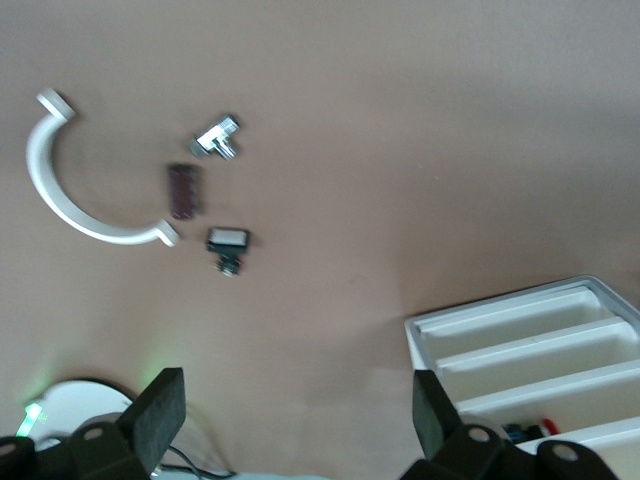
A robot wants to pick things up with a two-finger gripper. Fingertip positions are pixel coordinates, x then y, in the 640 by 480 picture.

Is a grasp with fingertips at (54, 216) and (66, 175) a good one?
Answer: Yes

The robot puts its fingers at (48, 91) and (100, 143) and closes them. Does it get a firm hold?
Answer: No

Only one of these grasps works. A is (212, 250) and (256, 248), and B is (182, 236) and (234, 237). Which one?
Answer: A

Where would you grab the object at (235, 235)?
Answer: [[204, 243], [255, 241]]

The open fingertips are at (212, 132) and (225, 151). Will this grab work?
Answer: No

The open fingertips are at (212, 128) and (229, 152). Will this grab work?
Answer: No

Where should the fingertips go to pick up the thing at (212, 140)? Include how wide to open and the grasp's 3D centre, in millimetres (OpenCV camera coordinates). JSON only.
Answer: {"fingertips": [[201, 118], [235, 163]], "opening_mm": 60, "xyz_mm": [-116, -114, 432]}

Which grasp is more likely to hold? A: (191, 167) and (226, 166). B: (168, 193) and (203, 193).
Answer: B

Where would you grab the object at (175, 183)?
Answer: [[164, 189], [206, 191]]

